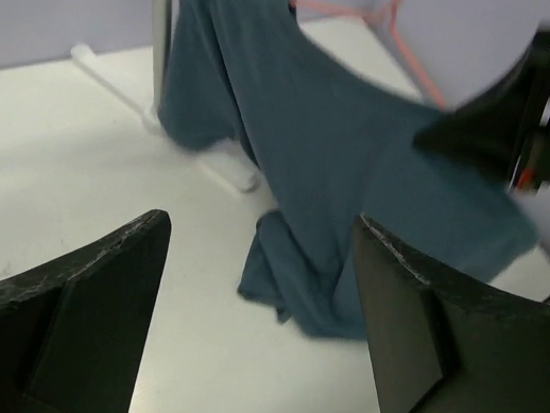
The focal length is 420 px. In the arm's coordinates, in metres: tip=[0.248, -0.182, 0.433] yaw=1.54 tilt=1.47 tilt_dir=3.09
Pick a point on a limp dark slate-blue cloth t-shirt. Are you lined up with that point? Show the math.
Limp dark slate-blue cloth t-shirt: at (328, 137)
Where the gripper would land if it went straight down: (173, 379)
Offset right in the picture: about 0.105 m
Offset up in the picture: about 0.190 m
Picture right, in the arm's axes = (cos(yaw), sin(yaw)) = (cos(1.54), sin(1.54)) = (0.031, 1.000)
Picture up, in the arm's axes = (-sin(yaw), cos(yaw)) = (-1.000, 0.031)
Move = offset right * picture right + offset up * picture up = 0.105 * (0.031, 1.000) + 0.190 * (-1.000, 0.031) = (-0.187, 0.111) m
New position = tip + move = (0.248, -0.182) + (-0.187, 0.111) = (0.061, -0.071) m
Distance to move = sqrt((-0.187)^2 + 0.111^2) = 0.217 m
Lined up (within 0.02 m)? 0.217 >= 0.02, so no
